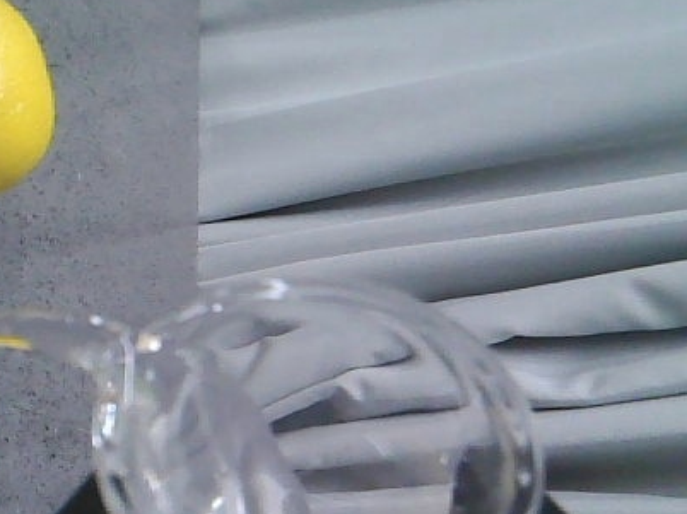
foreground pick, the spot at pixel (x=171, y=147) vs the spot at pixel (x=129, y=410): The spot at pixel (x=129, y=410)
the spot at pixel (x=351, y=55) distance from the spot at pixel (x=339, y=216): 6.2 inches
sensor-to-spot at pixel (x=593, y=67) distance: 26.5 inches
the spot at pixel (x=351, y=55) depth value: 30.2 inches
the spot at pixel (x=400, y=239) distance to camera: 26.0 inches
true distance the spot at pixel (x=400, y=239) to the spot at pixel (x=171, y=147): 7.9 inches
